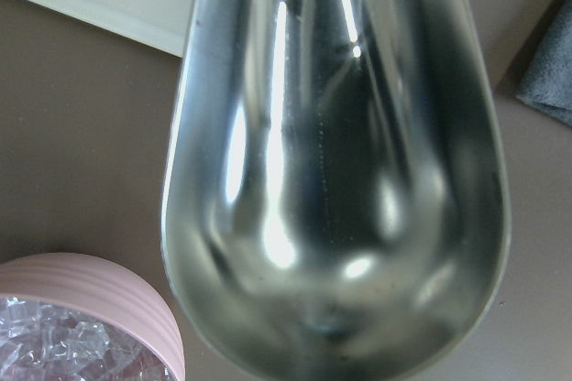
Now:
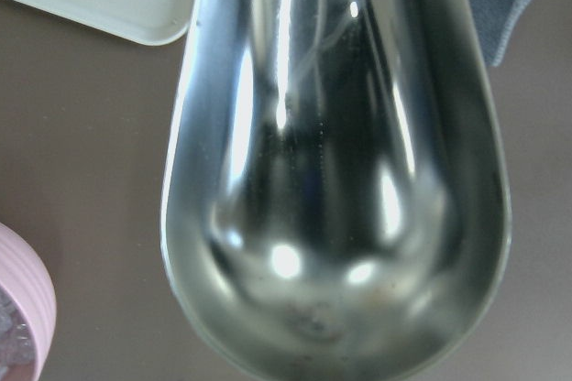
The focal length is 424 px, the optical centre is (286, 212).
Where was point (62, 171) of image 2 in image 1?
hidden
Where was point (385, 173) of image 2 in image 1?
moved
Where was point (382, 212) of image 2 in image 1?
moved
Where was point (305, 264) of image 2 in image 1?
moved
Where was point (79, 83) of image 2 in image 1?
hidden
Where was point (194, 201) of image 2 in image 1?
moved
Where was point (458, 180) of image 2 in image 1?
moved
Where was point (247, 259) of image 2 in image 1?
moved
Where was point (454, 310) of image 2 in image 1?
moved
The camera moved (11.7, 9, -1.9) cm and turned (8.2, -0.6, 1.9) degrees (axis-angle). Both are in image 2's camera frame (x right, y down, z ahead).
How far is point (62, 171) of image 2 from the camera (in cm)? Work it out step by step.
Same point in image 1: hidden, so can't triangulate
Depth by eye ≈ 35.9 cm
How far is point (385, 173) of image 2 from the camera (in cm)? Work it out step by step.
Same point in image 1: it moved, so can't triangulate
Depth by eye ≈ 13.3 cm
